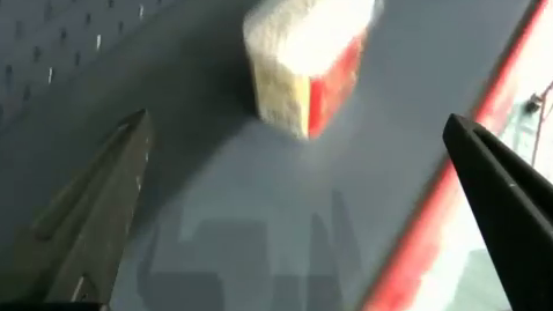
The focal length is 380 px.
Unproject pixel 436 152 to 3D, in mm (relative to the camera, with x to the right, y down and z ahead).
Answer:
(113, -2, 267)

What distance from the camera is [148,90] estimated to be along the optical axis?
12.47 inches

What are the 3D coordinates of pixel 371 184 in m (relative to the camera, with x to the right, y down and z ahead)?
(0.062, 0.019, 0.248)

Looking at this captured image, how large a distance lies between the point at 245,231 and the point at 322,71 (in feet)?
0.35

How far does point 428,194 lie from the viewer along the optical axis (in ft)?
0.83

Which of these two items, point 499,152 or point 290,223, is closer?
point 499,152

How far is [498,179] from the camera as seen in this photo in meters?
0.10

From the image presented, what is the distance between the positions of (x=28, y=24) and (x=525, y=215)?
1.089ft

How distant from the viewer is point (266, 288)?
21.8 centimetres

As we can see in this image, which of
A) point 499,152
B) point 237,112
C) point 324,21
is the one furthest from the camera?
point 237,112

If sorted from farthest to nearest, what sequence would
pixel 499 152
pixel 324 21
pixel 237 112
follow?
pixel 237 112
pixel 324 21
pixel 499 152

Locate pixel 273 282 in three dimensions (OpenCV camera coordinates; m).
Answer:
(-0.002, 0.073, 0.219)

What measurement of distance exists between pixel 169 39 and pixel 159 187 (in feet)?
0.52

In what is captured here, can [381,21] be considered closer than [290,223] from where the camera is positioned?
No

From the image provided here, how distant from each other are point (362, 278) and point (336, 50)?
13.3 cm

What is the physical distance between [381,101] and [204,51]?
16.2 cm

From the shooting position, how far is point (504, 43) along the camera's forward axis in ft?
1.06

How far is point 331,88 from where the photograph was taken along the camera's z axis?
241 mm

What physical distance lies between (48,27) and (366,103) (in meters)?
0.26

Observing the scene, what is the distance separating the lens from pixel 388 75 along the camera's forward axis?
295 millimetres

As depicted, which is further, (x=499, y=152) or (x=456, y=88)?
(x=456, y=88)

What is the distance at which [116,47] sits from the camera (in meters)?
0.34

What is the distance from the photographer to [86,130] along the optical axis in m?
0.30
